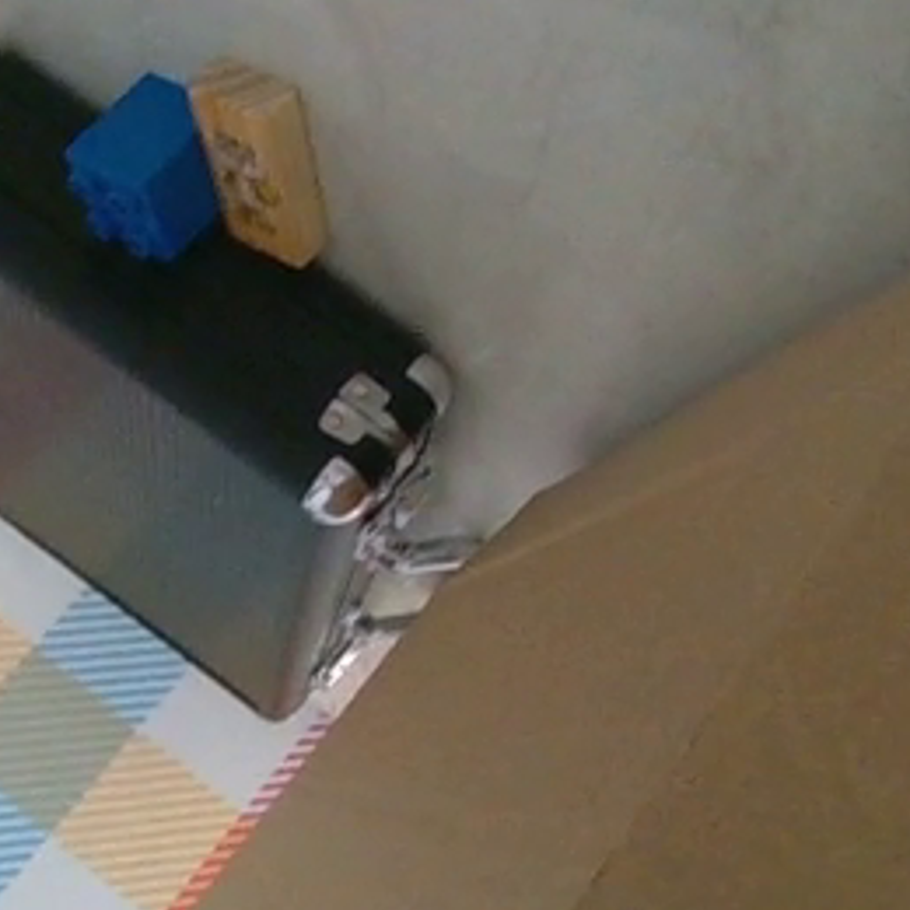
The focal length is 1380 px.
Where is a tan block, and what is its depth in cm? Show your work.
Location: (260, 159)
Opposite edges: (237, 65), (294, 267)
Span in pixels = sqrt((294 - 237)^2 + (267 - 65)^2) = 210 px
Actual span ≈ 6.3 cm
Depth = focal length * actual span / span in pixels = 1380 * 6.3 / 210 = 41.4 cm
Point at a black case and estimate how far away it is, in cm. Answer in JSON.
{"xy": [145, 418], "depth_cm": 44.1}
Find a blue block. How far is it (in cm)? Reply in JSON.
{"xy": [138, 166], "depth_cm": 39.1}
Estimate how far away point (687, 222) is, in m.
0.32
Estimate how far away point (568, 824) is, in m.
0.18
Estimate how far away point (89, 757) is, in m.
0.89
